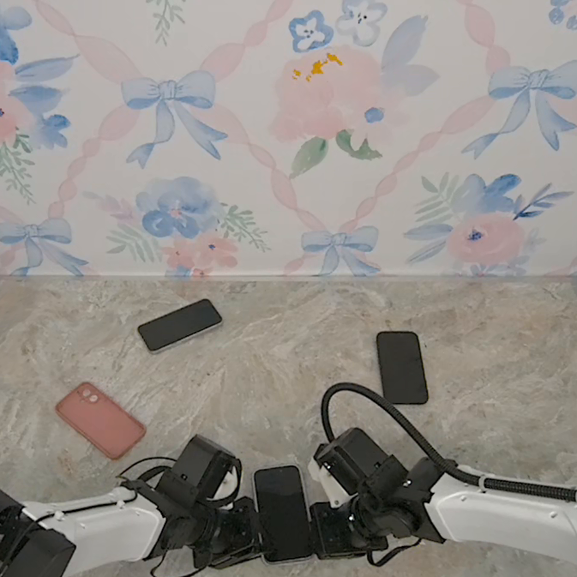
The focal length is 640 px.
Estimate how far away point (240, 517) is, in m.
0.820
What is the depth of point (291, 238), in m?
1.197
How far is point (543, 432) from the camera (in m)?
1.027
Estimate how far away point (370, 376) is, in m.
1.094
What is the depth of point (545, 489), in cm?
56.2
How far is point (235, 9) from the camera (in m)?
0.893
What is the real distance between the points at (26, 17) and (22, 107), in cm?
14.0
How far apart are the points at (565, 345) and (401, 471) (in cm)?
58.3
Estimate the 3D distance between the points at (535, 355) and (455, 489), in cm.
59.5
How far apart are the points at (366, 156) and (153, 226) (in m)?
0.399
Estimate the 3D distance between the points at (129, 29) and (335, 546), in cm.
75.8
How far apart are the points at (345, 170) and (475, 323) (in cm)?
37.1
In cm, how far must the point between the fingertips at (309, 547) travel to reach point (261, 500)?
10.0
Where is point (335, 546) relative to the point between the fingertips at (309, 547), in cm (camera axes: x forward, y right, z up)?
-9.8, 2.4, 3.2
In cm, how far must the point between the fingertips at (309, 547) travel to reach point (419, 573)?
15.6
